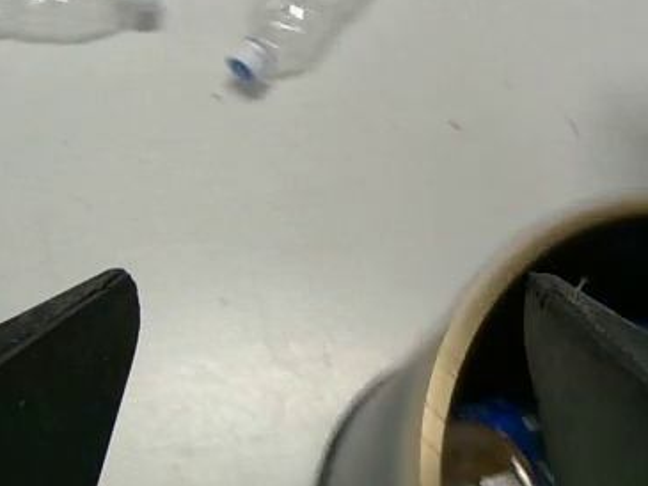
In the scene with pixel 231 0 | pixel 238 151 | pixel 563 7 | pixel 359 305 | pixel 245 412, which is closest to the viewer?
pixel 245 412

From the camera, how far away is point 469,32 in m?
0.65

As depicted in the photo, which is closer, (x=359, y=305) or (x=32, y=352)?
(x=32, y=352)

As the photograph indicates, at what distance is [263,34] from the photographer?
615 millimetres

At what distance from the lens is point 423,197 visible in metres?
0.57

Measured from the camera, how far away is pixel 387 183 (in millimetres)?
573

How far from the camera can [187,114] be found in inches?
22.66

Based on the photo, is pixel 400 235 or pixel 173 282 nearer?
pixel 173 282

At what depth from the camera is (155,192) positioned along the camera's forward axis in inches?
21.47

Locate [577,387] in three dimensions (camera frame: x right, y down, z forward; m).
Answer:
(0.041, 0.023, 0.112)

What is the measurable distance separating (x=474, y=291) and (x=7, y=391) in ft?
0.58

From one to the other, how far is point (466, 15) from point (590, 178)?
19.7 cm

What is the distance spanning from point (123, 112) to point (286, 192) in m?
0.15

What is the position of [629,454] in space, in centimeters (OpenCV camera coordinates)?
(4.0, 2.8, 9.1)

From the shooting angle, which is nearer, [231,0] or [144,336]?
[144,336]

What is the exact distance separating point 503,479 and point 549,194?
1.098 ft

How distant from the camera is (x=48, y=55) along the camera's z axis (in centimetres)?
58.2

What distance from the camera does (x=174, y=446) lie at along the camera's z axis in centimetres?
47.5

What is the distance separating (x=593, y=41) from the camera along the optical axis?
2.173 feet

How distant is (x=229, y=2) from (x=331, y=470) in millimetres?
411

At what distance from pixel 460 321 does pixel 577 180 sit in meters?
0.41

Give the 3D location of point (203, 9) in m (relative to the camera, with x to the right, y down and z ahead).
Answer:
(-0.108, -0.209, 0.619)

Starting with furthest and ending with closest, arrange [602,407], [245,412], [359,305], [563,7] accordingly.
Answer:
[563,7]
[359,305]
[245,412]
[602,407]
